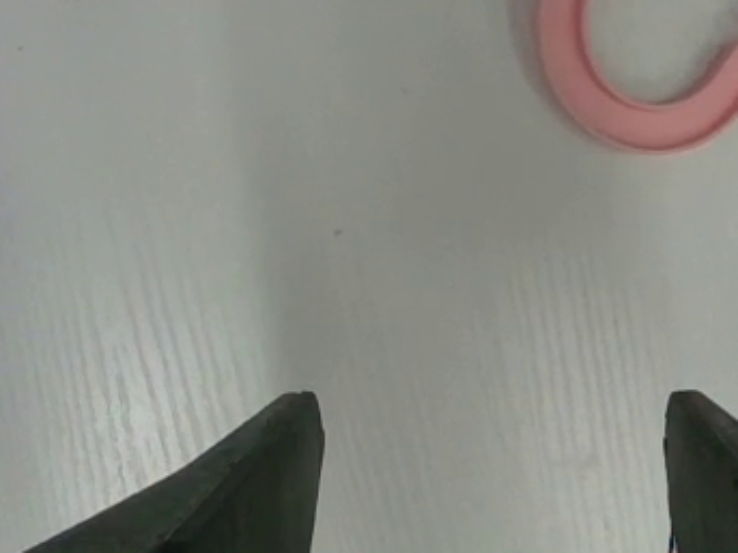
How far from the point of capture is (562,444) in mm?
286

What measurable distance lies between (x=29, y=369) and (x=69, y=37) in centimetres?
9.4

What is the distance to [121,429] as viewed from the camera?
275 millimetres

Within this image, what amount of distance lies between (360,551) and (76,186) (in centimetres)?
13.4

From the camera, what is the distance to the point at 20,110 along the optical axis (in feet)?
0.90

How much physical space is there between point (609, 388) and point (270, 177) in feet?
0.40

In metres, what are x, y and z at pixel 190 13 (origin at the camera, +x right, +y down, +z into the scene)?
(-0.050, -0.075, 0.278)

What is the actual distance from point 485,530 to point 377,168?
0.378ft

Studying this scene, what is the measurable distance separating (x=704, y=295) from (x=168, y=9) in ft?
0.61

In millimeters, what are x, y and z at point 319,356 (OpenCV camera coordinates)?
(-14, 24, 280)

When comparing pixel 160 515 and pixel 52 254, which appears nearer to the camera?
pixel 160 515

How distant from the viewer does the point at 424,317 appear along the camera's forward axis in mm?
283

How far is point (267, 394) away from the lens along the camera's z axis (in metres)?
0.28

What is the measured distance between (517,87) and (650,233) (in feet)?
0.21

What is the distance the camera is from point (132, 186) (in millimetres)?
277

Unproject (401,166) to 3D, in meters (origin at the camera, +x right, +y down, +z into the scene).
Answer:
(0.011, -0.033, 0.283)

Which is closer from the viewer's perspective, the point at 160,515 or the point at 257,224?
the point at 160,515

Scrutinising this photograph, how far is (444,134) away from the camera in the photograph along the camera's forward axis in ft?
0.93

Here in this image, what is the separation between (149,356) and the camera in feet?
0.91

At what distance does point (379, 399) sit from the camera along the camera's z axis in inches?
11.08

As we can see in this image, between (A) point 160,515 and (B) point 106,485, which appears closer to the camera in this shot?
(A) point 160,515
